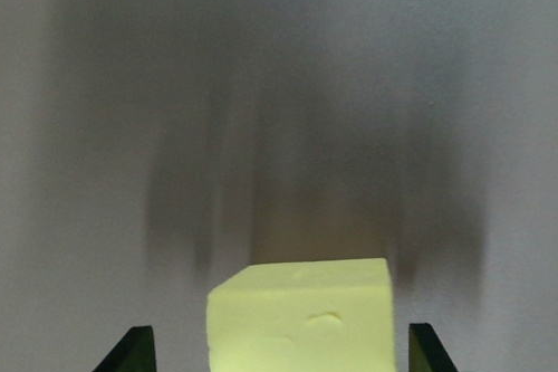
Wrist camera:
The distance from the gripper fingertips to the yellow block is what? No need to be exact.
26 millimeters
